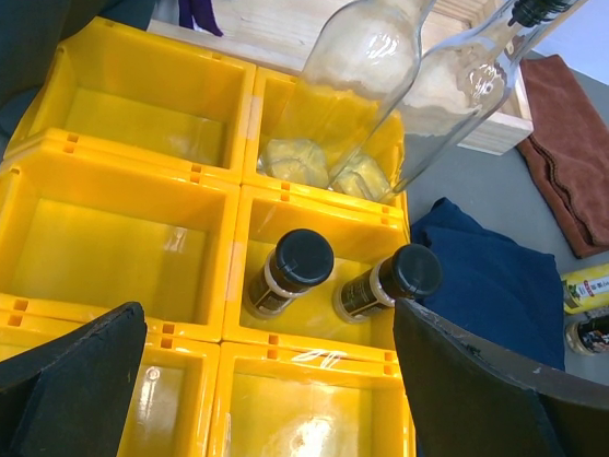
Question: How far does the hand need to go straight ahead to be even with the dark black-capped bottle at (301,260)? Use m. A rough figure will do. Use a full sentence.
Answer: Along the gripper's pointing direction, the dark black-capped bottle at (301,260) lies ahead of the fingertips by 0.10 meters.

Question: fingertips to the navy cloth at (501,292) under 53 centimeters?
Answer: yes

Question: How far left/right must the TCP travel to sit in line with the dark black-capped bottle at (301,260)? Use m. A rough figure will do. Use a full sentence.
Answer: Lining my fingers up with the dark black-capped bottle at (301,260) takes a sideways move of 0.02 meters to the right.

